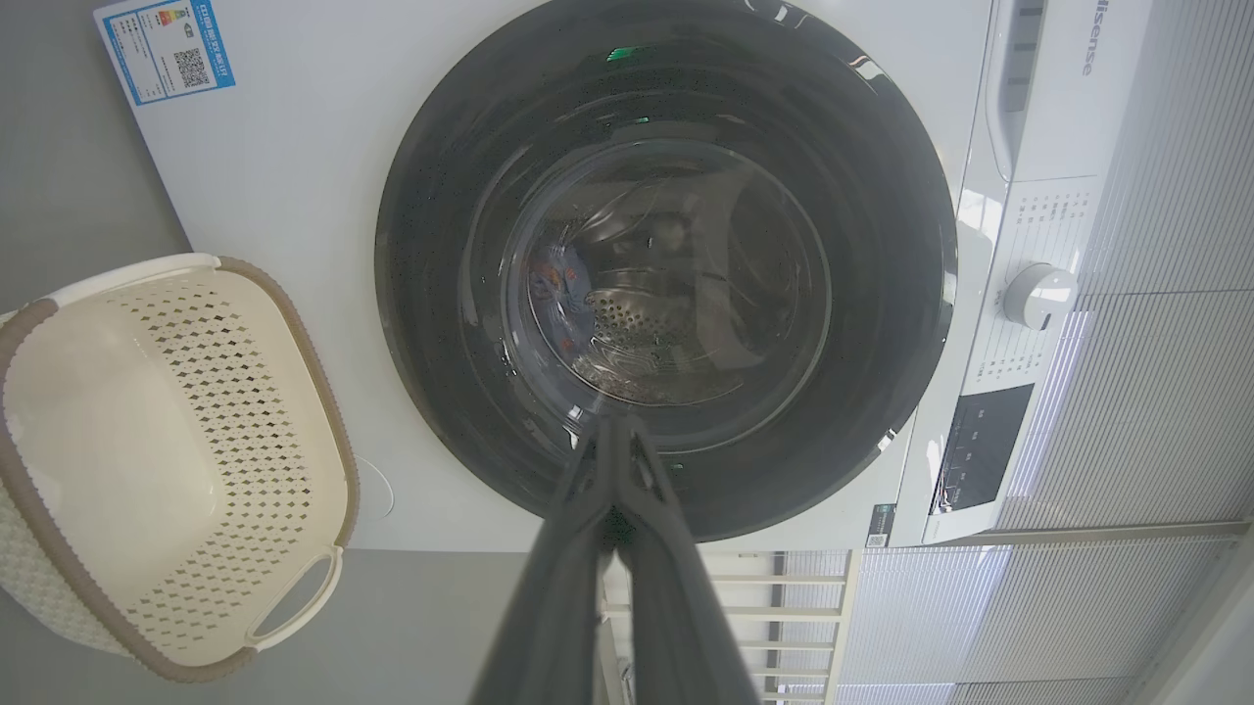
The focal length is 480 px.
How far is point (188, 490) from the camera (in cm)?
45.3
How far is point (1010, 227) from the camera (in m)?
0.385
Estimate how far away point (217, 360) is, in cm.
43.8
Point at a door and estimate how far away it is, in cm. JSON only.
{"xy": [882, 295], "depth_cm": 38.4}
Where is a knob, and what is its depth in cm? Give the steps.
Position in the image: (1038, 295)
Endpoints: (1028, 326), (1052, 265)
Apparent size = √((1052 - 1028)² + (326 - 265)²) = 66 px
Physical size ≈ 5.4 cm
Distance = focal length · physical size / apparent size = 480 · 5.4 / 66 = 39.3 cm
